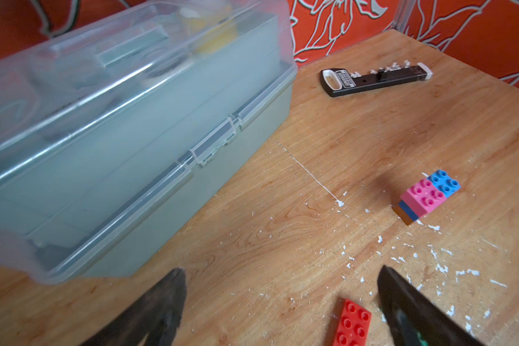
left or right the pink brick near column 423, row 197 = right
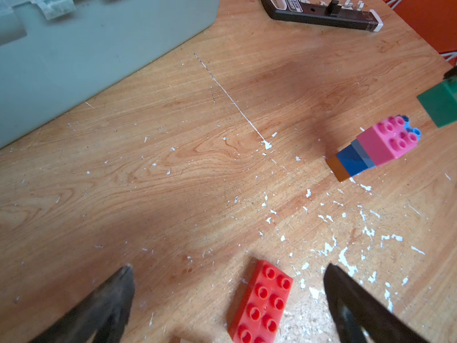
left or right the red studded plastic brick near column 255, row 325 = right
